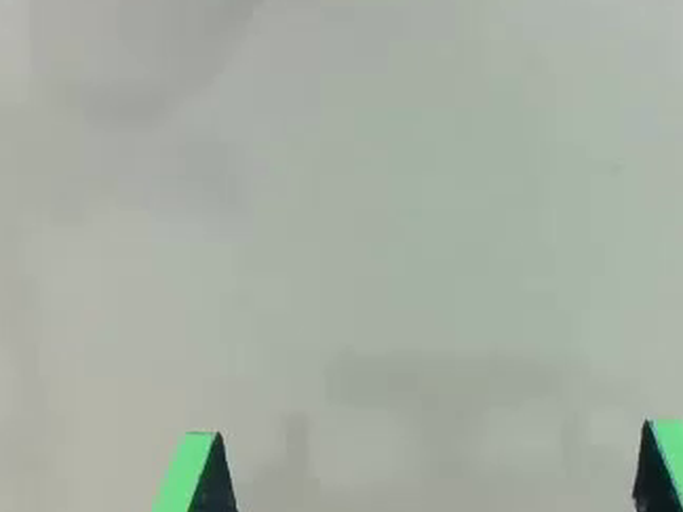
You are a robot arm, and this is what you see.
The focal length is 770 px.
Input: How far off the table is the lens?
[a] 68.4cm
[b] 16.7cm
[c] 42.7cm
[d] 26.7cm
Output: d
